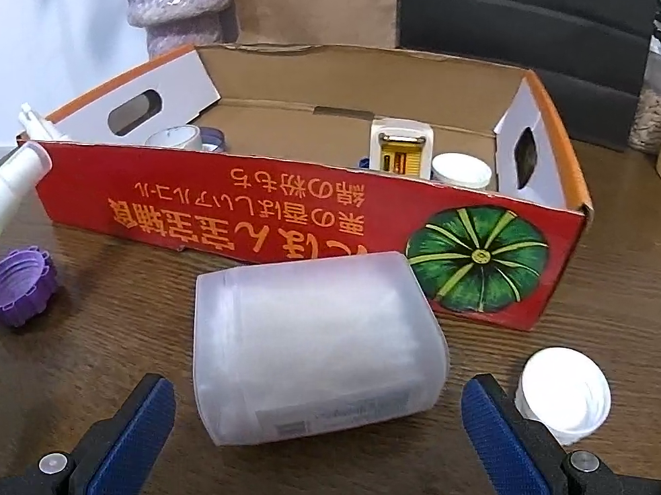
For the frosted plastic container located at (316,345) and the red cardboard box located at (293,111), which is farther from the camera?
The red cardboard box

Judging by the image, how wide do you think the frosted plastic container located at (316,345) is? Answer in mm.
About 80 mm

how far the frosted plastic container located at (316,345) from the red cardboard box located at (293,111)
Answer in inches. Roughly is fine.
About 12 in

